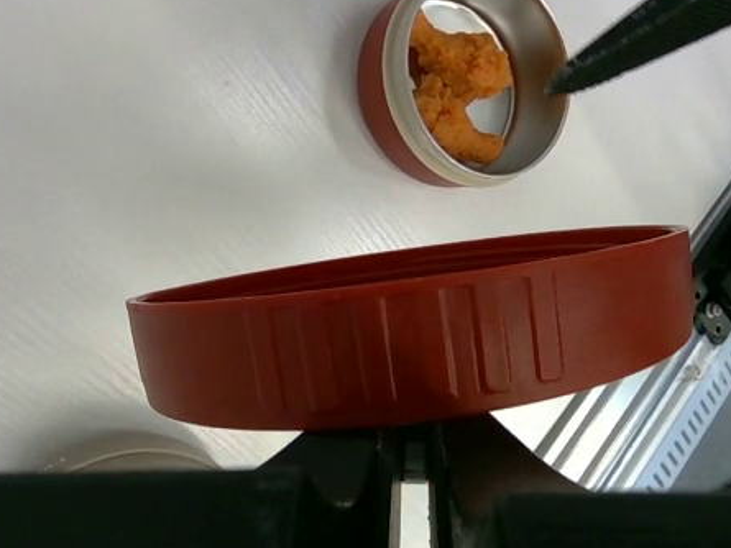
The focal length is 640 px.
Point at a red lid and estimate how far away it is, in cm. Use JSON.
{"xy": [467, 327], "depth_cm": 9.0}
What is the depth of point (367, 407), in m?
0.091
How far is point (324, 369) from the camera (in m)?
0.091
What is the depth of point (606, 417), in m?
0.475
